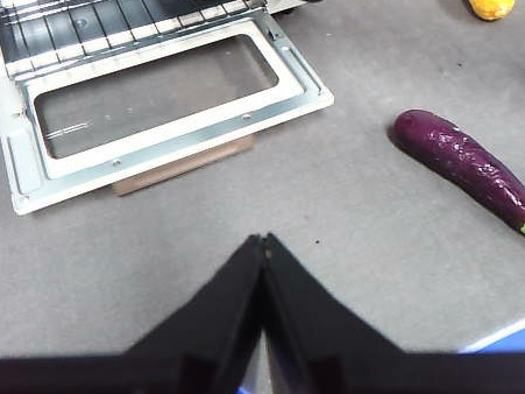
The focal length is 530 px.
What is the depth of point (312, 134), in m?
0.53
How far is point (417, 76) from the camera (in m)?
0.57
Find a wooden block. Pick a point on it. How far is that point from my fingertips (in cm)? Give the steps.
Where the fingertips would meet: at (265, 271), depth ≈ 12.3 cm
Wooden block: at (140, 181), depth ≈ 47.7 cm
Forward = object depth − fingertip depth = 47.7 − 12.3 = 35.4 cm
Right of the fingertips ≈ -11.0 cm
Down from the fingertips ≈ 0.4 cm
Distance = √(forward² + right² + down²) = √(35.4² + (-11.0)² + 0.4²) = 37.1 cm
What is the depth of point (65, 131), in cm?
52.5
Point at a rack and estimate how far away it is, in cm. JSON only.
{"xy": [75, 6], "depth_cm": 57.7}
